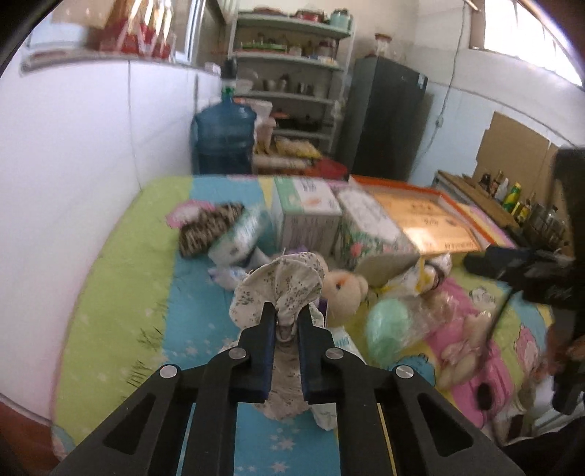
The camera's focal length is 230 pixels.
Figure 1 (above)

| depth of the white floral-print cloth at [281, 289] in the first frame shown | 11 centimeters |
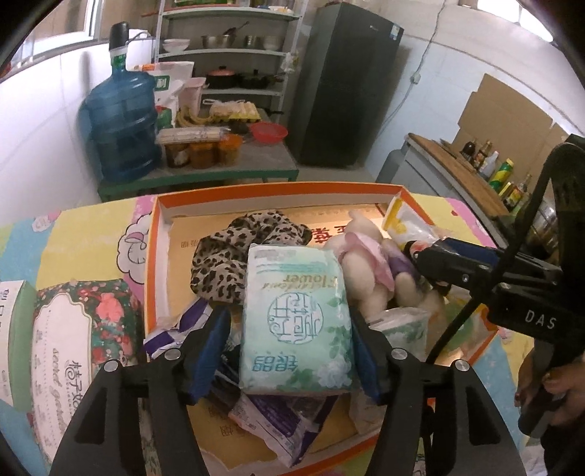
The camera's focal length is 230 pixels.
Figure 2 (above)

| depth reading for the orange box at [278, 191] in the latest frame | 22 centimeters |
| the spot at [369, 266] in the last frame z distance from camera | 13 centimeters |
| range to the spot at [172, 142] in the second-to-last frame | 56 centimeters |
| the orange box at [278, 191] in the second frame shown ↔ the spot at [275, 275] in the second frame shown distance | 13 centimeters |
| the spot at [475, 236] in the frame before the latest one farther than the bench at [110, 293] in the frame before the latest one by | 19 centimeters |
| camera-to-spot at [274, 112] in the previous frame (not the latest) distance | 180 centimeters |
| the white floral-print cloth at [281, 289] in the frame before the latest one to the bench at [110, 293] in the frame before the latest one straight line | 21 centimeters |
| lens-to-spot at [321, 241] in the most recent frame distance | 22 centimeters |
